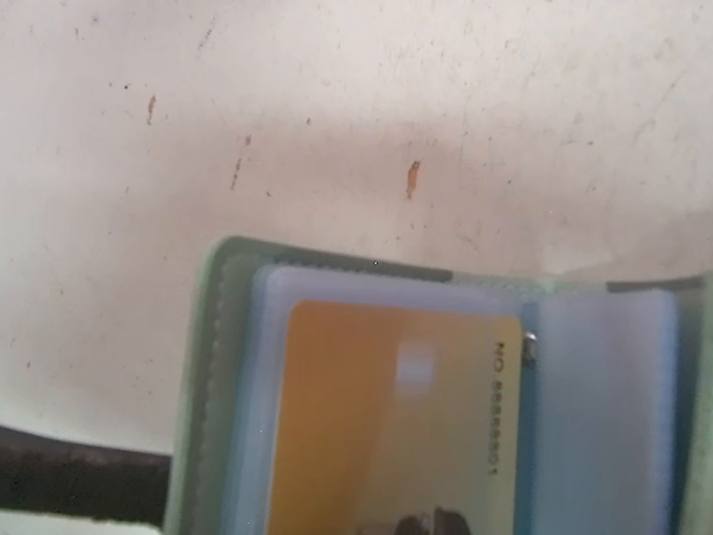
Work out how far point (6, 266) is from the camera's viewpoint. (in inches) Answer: ~11.0 inches
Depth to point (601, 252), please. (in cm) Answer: ~12.6 centimeters
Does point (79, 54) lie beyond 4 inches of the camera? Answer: yes
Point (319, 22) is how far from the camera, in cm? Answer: ~18.2 centimeters
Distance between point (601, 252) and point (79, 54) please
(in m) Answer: ~0.237 meters
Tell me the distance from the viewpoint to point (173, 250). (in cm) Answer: ~21.4 centimeters
